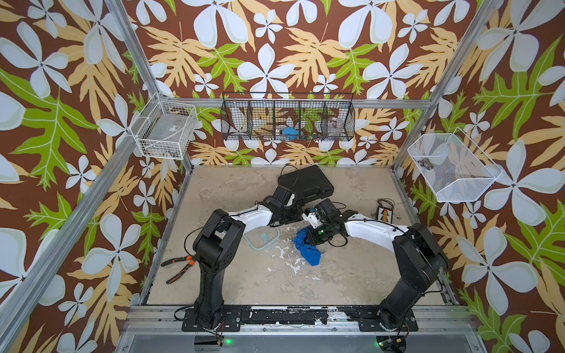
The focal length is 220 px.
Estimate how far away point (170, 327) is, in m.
0.751
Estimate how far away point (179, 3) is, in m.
0.694
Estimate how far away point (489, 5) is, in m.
0.685
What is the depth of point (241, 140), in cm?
113.1
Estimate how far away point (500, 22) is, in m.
0.674
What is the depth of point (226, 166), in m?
1.271
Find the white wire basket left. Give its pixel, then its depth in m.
(167, 129), 0.870 m
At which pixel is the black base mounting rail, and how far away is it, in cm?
(367, 320), 75.4 cm
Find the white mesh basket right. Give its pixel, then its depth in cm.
(460, 172), 80.7 cm
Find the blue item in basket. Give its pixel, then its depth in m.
(290, 133), 0.956 m
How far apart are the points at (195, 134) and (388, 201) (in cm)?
102.2
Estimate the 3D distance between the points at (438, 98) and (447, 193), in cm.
47.5
